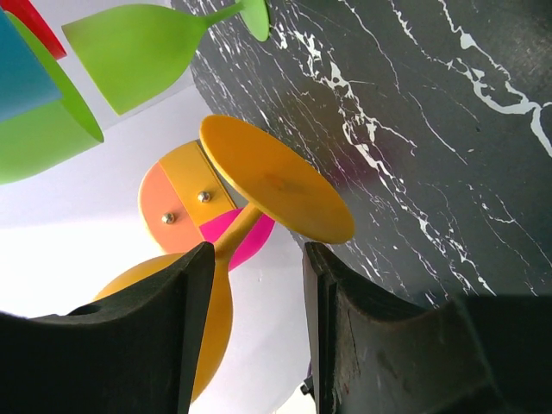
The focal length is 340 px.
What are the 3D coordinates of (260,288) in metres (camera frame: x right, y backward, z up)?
(-0.042, -0.855, -0.197)

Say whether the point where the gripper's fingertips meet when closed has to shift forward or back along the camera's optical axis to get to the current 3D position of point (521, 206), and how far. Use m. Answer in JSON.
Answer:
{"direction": "forward", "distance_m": 0.023}

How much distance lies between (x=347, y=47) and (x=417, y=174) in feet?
0.331

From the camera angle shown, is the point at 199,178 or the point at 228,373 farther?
the point at 228,373

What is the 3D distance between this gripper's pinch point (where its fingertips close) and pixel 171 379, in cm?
7.2

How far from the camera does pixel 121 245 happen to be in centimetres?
86.0

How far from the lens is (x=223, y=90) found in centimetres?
65.7

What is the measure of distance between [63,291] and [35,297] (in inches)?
2.58

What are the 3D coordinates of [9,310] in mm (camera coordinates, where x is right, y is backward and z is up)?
(-642, -808, -243)

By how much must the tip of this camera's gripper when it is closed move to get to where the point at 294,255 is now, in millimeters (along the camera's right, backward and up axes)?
(54, -727, -101)

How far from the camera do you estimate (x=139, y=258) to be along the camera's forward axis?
856 millimetres

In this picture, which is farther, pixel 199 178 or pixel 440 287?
pixel 199 178

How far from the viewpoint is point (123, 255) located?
855mm

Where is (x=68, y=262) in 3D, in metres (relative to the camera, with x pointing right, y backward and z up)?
(-0.521, -0.842, -0.131)

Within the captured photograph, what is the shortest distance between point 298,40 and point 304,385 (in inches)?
18.42

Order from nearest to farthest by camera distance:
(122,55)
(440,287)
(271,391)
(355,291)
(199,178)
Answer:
(355,291), (122,55), (440,287), (199,178), (271,391)

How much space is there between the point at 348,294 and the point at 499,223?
0.155 m

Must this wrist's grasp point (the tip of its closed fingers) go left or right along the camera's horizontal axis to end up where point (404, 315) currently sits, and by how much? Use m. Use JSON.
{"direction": "right", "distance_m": 0.034}

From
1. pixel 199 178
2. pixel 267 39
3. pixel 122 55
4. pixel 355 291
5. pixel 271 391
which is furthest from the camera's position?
pixel 271 391

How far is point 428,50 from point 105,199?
887mm

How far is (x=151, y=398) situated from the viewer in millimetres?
74

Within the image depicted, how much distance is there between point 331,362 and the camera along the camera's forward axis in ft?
0.296

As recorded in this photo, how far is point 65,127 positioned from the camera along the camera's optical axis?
0.189m

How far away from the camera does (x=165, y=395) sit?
0.081m

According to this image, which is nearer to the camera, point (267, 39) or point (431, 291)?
point (431, 291)

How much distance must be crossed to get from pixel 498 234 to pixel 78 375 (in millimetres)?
218

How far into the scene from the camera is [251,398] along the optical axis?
31.44 inches
